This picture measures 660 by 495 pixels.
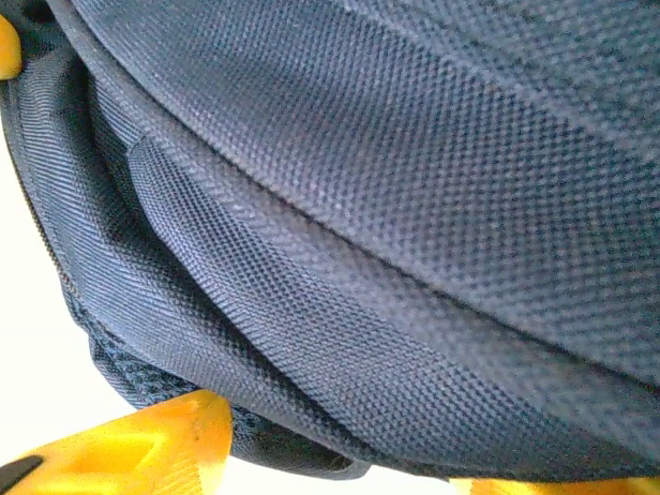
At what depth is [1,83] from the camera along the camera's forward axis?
0.116 meters

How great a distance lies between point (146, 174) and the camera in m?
0.074

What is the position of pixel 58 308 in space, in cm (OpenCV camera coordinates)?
(-14.3, 3.2, 21.8)

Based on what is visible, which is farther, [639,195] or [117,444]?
[117,444]

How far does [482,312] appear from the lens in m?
0.051

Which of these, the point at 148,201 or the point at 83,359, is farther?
the point at 83,359

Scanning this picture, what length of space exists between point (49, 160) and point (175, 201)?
40 mm

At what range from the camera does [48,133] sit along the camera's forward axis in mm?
89

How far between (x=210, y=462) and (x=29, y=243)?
0.759 ft

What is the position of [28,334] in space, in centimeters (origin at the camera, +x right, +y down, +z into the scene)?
(-16.4, 4.8, 22.6)

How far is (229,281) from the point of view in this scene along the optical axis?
0.214ft

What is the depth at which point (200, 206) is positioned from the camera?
0.221 feet

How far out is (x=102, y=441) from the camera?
0.068 metres

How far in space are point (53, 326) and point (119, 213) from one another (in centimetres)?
18.0

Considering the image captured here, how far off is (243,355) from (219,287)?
0.012 m

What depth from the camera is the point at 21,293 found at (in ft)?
0.769

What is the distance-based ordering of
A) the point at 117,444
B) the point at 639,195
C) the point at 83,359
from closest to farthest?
the point at 639,195 < the point at 117,444 < the point at 83,359

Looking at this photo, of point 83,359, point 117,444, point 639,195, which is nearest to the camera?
point 639,195

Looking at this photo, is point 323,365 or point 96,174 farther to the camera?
point 96,174

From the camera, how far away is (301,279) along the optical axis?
59mm

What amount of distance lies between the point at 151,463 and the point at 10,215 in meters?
0.261

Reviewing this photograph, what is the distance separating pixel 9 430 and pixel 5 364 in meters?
0.035

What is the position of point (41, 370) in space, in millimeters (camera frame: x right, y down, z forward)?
(-150, 64, 215)
